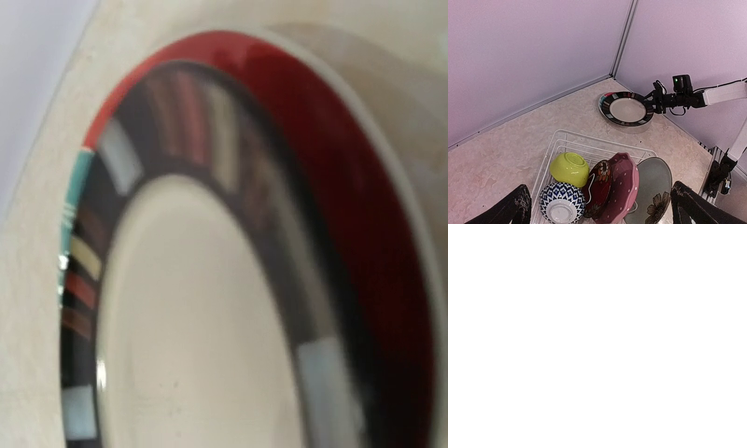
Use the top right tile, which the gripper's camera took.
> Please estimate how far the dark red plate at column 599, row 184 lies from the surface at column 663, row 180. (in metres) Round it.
Around 0.15 metres.
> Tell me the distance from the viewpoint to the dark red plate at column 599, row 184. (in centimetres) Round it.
Around 37 centimetres.
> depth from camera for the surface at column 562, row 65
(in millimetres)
Around 668 millimetres.
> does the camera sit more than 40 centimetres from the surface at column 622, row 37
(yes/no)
Yes.
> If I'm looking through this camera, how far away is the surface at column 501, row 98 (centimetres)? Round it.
Around 53 centimetres.
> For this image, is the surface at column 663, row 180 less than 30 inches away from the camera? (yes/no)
Yes.
